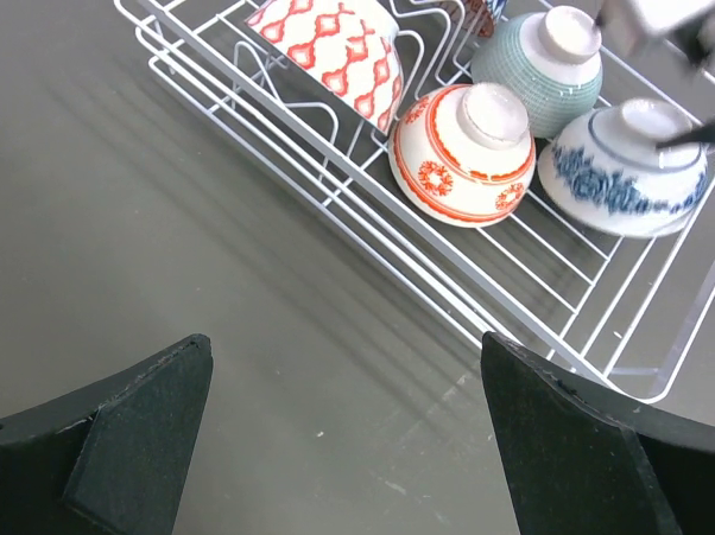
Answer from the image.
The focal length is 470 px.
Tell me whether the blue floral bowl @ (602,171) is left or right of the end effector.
Relative to the end effector, the blue floral bowl @ (602,171) falls on the right.

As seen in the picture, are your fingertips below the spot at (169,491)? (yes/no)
No.

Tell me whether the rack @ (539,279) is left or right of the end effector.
Relative to the end effector, the rack @ (539,279) falls on the right.

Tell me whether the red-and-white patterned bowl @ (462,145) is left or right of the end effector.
Relative to the end effector, the red-and-white patterned bowl @ (462,145) falls on the right.

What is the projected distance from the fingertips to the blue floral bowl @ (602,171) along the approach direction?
The remaining forward travel before the fingers are even with the blue floral bowl @ (602,171) is 18.3 cm.

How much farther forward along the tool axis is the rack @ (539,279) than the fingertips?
The gripper's remaining advance to be level with the rack @ (539,279) is 16.2 cm.

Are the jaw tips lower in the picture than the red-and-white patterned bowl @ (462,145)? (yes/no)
Yes.

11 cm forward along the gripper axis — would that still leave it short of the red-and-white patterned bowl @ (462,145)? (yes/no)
yes

